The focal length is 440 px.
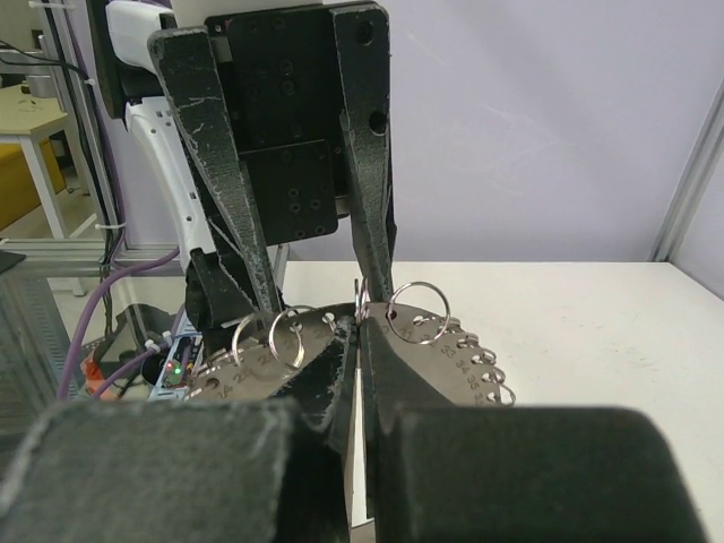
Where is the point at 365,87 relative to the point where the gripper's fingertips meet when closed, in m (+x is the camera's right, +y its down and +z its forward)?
(0.002, -0.089, 0.018)

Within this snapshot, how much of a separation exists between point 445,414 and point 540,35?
765 millimetres

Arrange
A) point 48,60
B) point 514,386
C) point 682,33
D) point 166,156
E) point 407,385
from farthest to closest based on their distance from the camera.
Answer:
point 682,33
point 48,60
point 514,386
point 166,156
point 407,385

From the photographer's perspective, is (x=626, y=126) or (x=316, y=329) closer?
(x=316, y=329)

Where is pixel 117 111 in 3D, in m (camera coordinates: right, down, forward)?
(-0.268, -0.178, 0.475)

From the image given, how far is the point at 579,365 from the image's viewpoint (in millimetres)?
547

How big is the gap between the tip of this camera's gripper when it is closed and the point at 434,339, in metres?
0.032

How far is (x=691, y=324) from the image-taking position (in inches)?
25.08

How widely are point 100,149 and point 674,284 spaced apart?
955 millimetres

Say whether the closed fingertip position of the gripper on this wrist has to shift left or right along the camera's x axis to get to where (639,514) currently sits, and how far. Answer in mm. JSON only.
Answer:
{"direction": "right", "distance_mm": 20}

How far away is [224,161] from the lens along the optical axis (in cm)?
16.3

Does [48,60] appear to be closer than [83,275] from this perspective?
Yes

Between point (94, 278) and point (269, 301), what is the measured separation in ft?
2.385

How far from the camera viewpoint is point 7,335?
753mm

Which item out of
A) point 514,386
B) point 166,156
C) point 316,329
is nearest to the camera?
point 316,329

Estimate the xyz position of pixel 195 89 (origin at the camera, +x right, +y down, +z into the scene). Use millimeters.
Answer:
(-60, -66, 156)

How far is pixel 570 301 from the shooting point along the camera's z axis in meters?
0.677

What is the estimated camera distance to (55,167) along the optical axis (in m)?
2.886

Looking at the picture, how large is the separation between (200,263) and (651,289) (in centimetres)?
69.7

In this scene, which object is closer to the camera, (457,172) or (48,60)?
(48,60)

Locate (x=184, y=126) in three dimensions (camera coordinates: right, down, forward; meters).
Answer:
(-0.065, -0.054, 0.158)

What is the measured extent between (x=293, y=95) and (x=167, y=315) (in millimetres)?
653

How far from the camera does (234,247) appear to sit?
18.9 cm

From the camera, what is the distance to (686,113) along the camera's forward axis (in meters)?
0.725

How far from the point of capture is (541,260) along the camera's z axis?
855 millimetres

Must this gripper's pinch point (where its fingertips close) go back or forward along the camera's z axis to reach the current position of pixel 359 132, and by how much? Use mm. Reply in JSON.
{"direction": "forward", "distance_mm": 20}

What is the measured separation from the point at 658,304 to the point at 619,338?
14.1 centimetres
